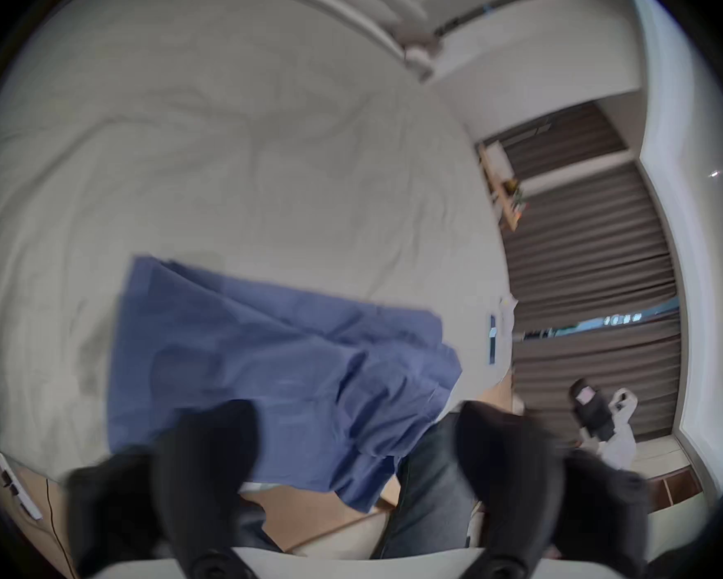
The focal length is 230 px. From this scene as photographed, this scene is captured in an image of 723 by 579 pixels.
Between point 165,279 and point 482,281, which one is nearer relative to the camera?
point 165,279

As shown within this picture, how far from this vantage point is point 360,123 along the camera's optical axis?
0.41 m

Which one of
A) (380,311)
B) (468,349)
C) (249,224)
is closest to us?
(249,224)

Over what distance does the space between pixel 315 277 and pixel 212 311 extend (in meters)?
0.12

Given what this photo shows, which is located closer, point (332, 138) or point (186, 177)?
point (186, 177)

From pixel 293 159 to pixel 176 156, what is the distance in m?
0.15

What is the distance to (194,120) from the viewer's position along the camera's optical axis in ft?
0.57

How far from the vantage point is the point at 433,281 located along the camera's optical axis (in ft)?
1.52

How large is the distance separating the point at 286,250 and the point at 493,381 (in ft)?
2.47

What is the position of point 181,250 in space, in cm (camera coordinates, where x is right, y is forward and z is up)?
(-15.6, 16.3, 3.5)

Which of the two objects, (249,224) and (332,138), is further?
(332,138)

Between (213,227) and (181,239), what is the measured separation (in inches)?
1.35

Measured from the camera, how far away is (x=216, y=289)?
18.3 cm

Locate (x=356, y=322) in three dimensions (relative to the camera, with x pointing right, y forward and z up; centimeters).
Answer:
(-0.6, 29.4, -4.2)

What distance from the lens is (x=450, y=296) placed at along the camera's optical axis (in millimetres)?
509

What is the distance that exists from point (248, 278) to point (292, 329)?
6.7 centimetres

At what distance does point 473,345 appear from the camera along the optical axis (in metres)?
0.56

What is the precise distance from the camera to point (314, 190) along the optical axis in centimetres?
28.6

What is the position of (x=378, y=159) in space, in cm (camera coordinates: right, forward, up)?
(3.4, 42.2, 26.1)

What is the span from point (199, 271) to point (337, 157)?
0.27 metres

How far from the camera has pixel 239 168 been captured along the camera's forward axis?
0.701 feet

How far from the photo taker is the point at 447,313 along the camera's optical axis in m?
0.48

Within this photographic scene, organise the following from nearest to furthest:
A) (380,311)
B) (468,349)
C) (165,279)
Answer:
(165,279) → (380,311) → (468,349)
